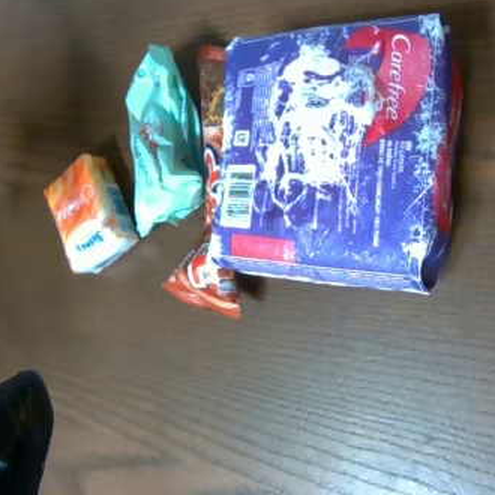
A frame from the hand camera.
(1) Can you estimate how far the purple box near (345,90) is from the orange Kleenex pack near (84,200) (centimetres)?
Solution: 20.9
(2) Work out how far the purple box is from the camera's viewpoint. In centimetres, please.
Solution: 22.3
(3) Tell me how wide the orange Kleenex pack is. In centimetres, please.
Solution: 5.1
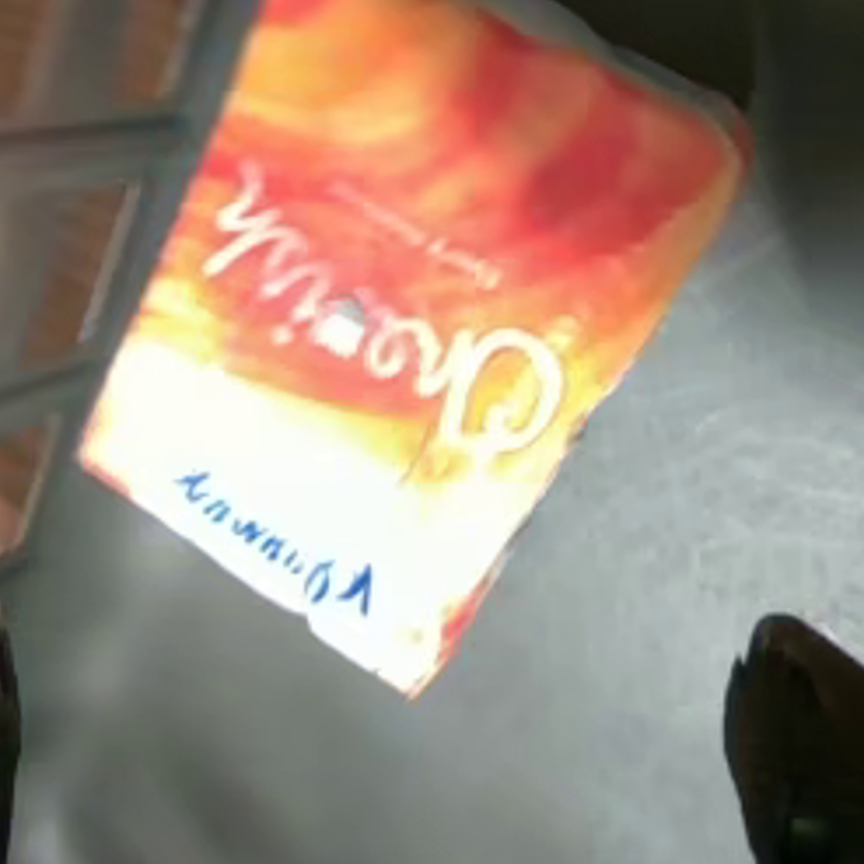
(4) Work out how far the orange-red packet is from the camera's viewpoint. In centimetres, please.
Solution: 12.2
(5) Tell me how wide the orange-red packet is. In centimetres, please.
Solution: 5.3
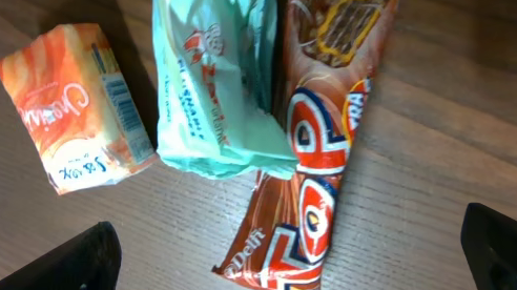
(6) Work out how far the green packet is from the camera's viewpoint. In centimetres, please.
Solution: 12.5
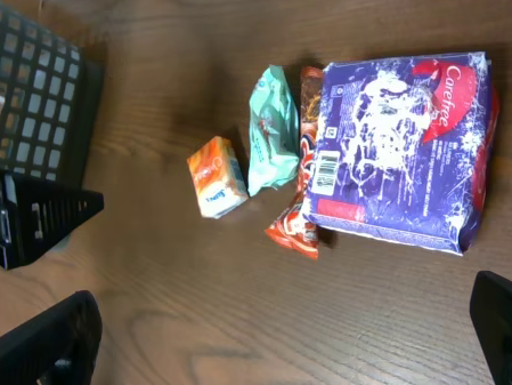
(7) Work out how far the orange Kleenex pack is from the camera's viewpoint. In centimetres, please.
Solution: 37.1
